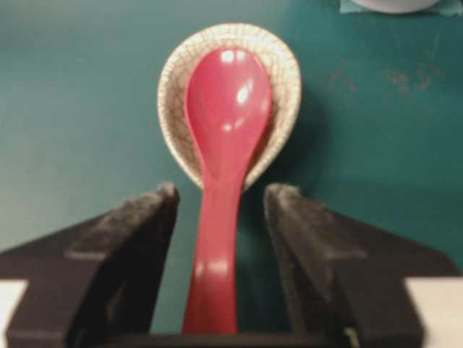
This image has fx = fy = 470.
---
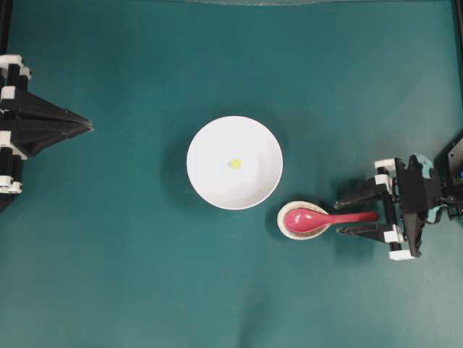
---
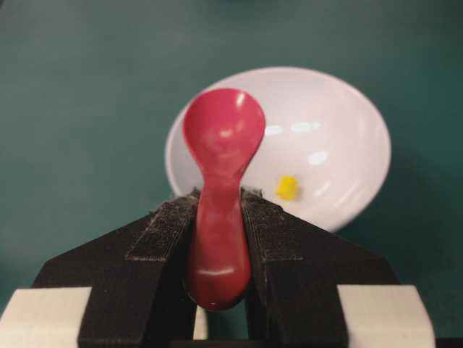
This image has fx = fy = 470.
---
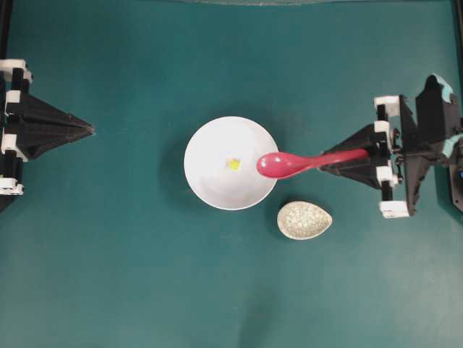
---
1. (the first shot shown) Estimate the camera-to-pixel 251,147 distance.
19.0 cm
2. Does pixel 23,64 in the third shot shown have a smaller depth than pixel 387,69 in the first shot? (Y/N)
N
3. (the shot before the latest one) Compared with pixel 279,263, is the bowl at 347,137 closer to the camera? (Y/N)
N
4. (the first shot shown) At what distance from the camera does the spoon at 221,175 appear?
17.9 cm
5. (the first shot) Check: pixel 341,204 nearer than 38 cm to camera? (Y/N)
Y
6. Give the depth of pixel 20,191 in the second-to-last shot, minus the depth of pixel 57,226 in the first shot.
19.8 cm
